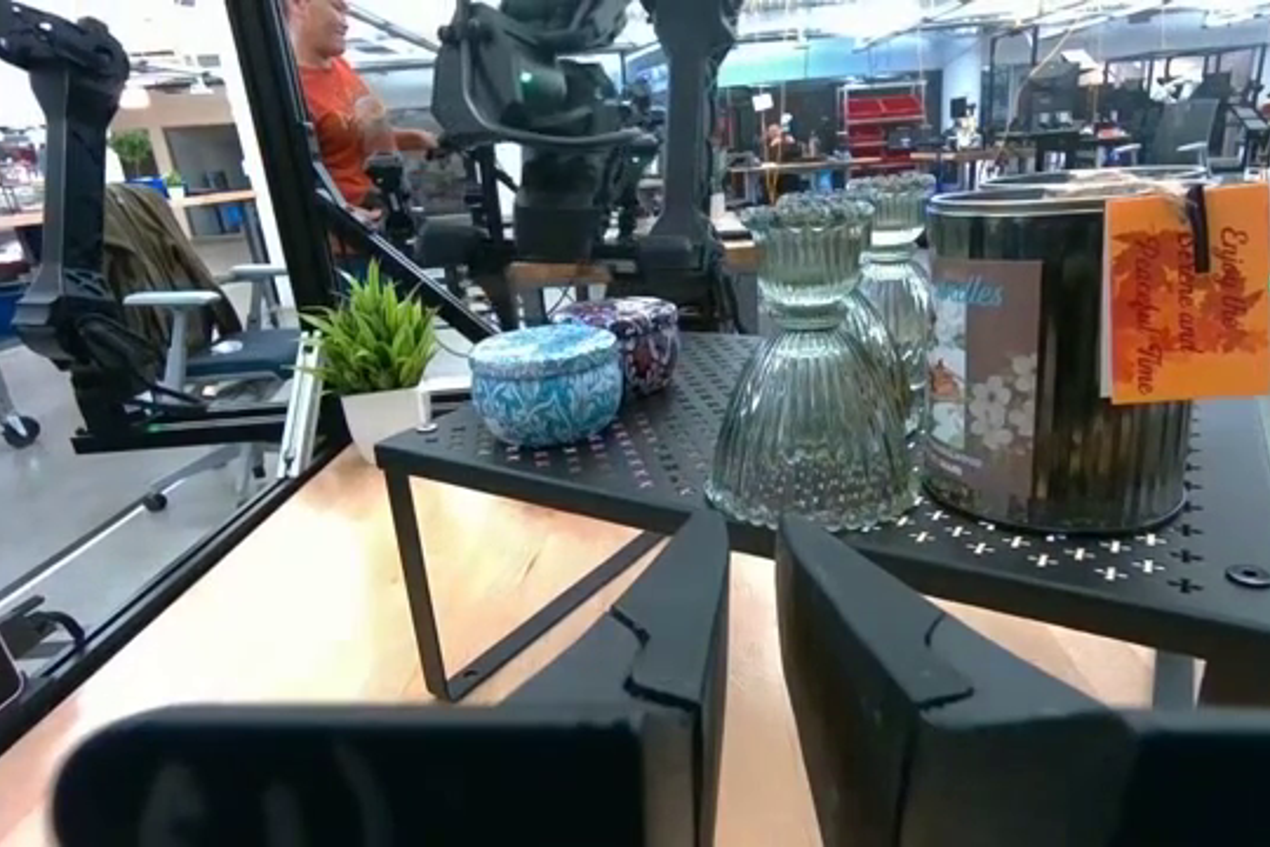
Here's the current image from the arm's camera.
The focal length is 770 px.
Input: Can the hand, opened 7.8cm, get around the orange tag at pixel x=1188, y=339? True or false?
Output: true
